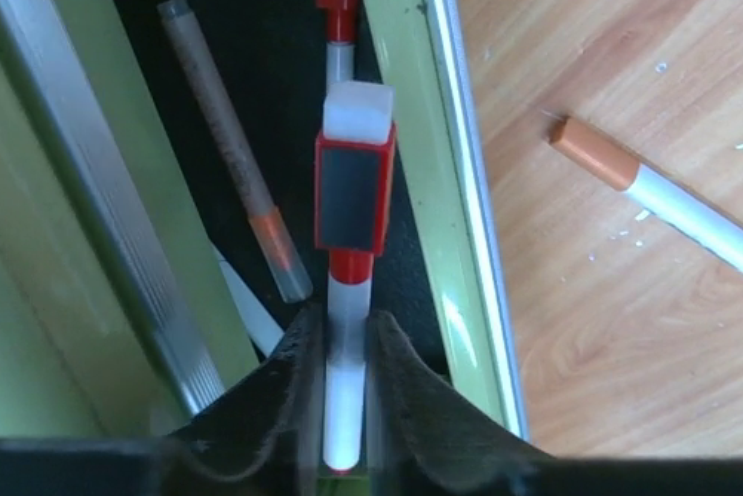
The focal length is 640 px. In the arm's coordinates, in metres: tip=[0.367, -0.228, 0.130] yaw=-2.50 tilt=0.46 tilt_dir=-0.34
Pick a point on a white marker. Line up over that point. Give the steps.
White marker: at (577, 141)
Going straight down, the gripper lands at: (425, 150)
Offset right in the picture ≈ 0.053 m
Offset up in the picture ≈ 0.011 m
Picture right, in the arm's axes = (cos(yaw), sin(yaw)) = (cos(-2.50), sin(-2.50)) = (-0.801, -0.598)
Picture up, in the arm's axes = (-sin(yaw), cos(yaw)) = (0.598, -0.801)
Move = offset right × picture right + offset up × picture up = 0.053 × (-0.801, -0.598) + 0.011 × (0.598, -0.801) = (-0.036, -0.041) m
Goal = tip + move = (0.367, -0.228) + (-0.036, -0.041) = (0.331, -0.269) m
Distance to move = √((-0.036)² + (-0.041)²) = 0.055 m
Already lined up (within 0.02 m)? 0.055 ≥ 0.02, so no
